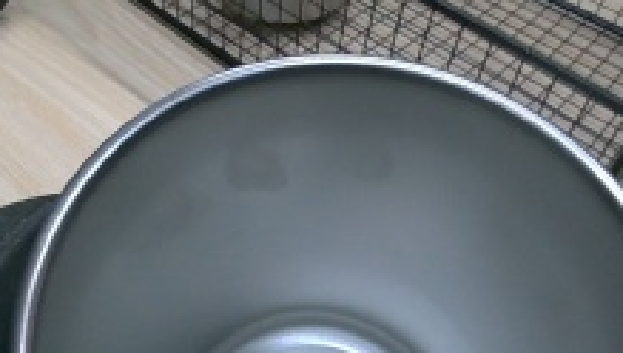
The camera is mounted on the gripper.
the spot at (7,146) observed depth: 11.9 inches
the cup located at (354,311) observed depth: 4.3 inches
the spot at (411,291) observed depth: 4.0 inches
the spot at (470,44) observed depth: 15.0 inches
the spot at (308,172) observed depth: 3.8 inches
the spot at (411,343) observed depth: 4.1 inches
